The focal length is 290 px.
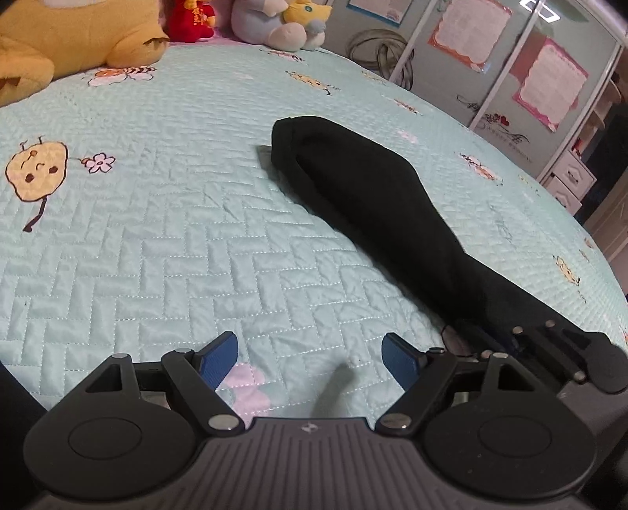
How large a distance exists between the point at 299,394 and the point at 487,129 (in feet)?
7.82

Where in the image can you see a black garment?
[376,195]

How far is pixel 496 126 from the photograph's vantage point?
1.71 meters

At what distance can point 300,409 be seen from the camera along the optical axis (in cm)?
15.1

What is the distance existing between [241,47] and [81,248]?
2.967 feet

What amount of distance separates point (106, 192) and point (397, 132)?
541 mm

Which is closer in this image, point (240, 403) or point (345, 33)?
point (240, 403)

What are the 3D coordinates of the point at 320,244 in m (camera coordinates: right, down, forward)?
(0.010, -0.017, 0.242)

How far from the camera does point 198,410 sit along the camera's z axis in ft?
0.22

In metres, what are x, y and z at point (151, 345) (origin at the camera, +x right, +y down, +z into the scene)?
(-0.089, 0.045, 0.144)

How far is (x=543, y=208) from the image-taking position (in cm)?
75.5

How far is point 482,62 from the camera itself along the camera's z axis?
57.60 inches

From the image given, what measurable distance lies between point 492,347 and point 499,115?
2.27 meters

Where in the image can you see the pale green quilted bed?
(156,235)

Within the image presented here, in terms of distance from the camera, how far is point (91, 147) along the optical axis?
22.3 centimetres

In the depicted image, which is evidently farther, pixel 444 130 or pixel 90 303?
pixel 444 130

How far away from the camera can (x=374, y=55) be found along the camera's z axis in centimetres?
178.6

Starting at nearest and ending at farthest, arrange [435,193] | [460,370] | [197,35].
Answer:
1. [460,370]
2. [435,193]
3. [197,35]

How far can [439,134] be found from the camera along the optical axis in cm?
70.8
